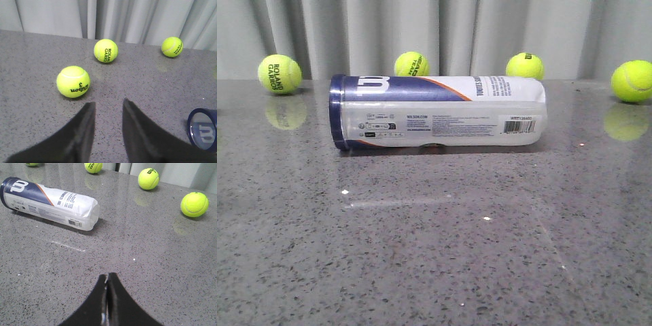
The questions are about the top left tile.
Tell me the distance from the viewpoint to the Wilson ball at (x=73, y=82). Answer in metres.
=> 0.327 m.
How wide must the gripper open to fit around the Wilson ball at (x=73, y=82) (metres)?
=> 0.069 m.
